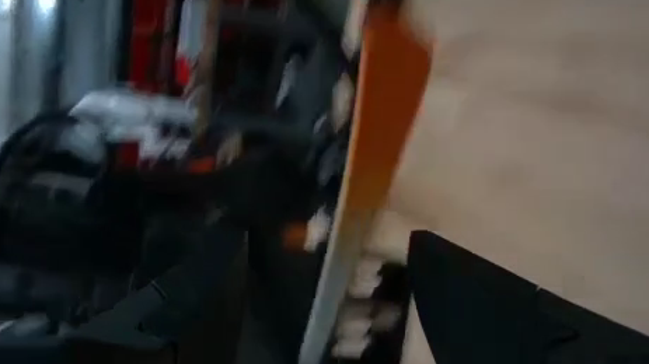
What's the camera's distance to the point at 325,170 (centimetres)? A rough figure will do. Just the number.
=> 61
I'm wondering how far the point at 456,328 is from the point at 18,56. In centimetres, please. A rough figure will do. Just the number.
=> 424
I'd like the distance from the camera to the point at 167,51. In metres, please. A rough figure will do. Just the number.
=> 3.27
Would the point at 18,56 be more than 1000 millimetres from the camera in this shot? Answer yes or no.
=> yes
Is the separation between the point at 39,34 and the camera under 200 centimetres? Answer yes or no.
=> no
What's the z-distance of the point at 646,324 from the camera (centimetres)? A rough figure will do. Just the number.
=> 25
